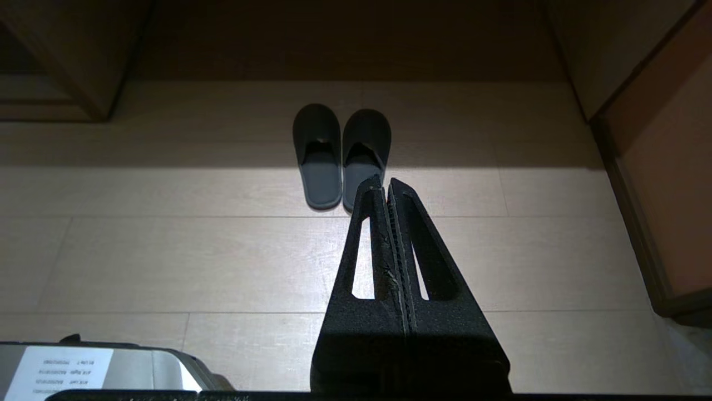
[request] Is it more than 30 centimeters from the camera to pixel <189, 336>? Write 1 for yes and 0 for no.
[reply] 1
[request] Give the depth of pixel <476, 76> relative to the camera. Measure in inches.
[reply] 37.6 inches.
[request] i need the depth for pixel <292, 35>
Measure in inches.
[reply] 39.9 inches.
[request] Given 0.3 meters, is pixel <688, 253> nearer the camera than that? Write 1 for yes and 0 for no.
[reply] 0
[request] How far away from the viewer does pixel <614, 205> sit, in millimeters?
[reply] 786 millimeters.
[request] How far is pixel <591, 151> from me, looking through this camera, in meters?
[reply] 0.851 meters.
